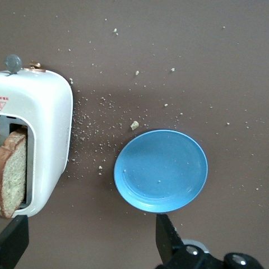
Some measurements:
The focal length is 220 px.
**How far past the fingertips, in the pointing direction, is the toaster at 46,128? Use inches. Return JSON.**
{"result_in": 5.4}

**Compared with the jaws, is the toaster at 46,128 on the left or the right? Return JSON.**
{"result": "left"}

